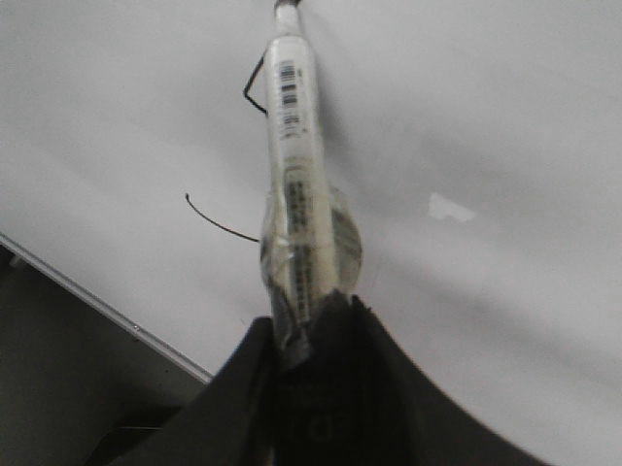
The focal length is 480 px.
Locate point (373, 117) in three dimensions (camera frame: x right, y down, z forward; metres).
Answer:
(0.022, -0.035, 0.161)

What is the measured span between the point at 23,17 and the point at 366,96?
175mm

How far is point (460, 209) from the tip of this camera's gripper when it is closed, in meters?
0.077

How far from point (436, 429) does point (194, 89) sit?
0.165m

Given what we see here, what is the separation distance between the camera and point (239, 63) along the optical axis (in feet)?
0.579

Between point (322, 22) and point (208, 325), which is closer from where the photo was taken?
point (322, 22)

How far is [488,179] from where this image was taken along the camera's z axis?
15.3 centimetres

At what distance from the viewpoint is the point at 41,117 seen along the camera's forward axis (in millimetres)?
270

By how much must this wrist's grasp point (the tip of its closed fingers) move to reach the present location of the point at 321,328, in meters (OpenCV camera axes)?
(0.000, -0.009, -0.015)

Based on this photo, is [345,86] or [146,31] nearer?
[345,86]

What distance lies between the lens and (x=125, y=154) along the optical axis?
24.8cm

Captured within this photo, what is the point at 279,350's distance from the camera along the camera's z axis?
9.8cm

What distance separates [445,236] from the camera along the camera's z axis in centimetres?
17.4

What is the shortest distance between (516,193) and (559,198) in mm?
12

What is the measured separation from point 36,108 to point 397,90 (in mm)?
213

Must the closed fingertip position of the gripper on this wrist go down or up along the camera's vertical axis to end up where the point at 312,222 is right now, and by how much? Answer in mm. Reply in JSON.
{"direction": "up", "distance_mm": 32}

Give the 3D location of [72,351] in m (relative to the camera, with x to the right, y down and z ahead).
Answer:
(-0.535, 0.295, 1.095)

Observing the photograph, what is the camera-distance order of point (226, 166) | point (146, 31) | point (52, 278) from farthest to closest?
point (52, 278)
point (226, 166)
point (146, 31)

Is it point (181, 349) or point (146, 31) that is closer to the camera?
point (146, 31)

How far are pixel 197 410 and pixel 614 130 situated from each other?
0.122m

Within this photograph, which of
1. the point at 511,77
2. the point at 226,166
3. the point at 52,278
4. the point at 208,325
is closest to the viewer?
the point at 511,77

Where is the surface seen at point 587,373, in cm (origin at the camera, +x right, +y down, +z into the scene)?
(10.2, 5.5, 17.7)

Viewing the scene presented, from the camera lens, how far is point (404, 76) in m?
0.147

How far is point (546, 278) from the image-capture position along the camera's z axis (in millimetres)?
163

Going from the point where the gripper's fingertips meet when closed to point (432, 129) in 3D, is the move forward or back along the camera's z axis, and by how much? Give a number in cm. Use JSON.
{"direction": "forward", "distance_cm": 3.6}

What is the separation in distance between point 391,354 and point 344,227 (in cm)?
8.3

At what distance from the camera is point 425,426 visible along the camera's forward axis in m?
0.069
